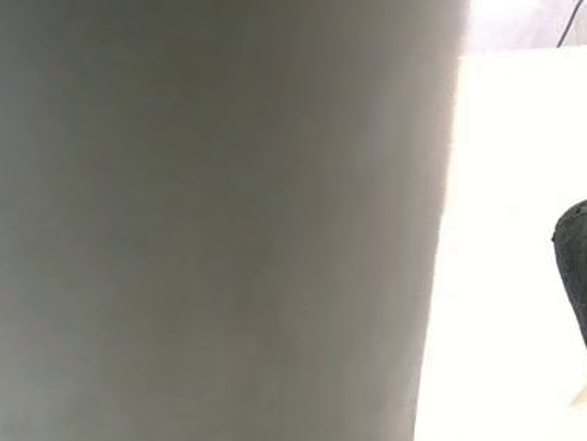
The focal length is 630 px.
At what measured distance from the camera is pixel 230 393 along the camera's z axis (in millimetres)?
49

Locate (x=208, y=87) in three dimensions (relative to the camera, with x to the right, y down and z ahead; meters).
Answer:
(-0.008, -0.012, 0.057)

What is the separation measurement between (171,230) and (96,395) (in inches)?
0.55

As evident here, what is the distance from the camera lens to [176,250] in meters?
0.043

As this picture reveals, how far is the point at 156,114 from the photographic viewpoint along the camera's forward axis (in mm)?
51

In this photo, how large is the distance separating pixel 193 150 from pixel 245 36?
0.018m

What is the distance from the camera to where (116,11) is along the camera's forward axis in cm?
4.0

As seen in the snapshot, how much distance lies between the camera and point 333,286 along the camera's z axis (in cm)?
4.9

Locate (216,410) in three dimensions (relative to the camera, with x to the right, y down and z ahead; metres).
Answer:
(-0.006, 0.014, 0.049)

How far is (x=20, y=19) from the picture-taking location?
39 millimetres

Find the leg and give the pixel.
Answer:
[140, 154]

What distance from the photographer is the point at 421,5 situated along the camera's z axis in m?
0.049

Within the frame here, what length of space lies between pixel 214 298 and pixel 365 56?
0.021m

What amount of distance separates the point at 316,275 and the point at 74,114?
0.071ft

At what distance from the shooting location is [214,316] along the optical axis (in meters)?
0.046
